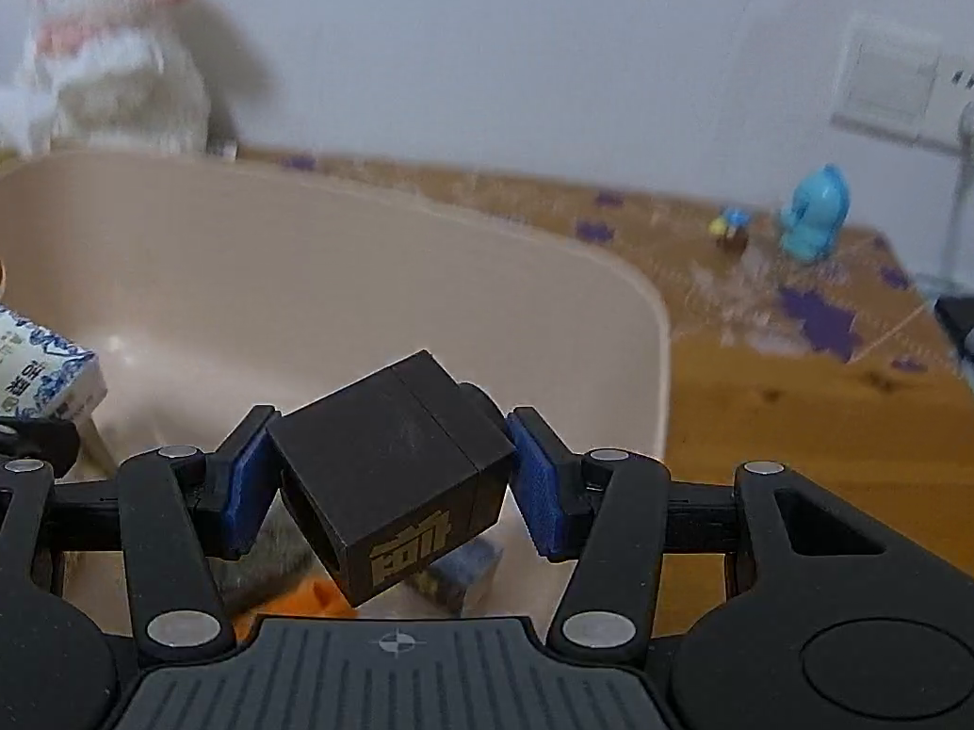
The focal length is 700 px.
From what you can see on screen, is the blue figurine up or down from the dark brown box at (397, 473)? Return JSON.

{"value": "up"}

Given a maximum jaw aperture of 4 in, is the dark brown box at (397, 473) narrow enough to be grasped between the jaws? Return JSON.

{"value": true}

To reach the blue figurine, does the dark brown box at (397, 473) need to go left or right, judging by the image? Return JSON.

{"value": "right"}

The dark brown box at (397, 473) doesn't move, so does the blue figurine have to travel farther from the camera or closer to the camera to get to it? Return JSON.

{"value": "closer"}

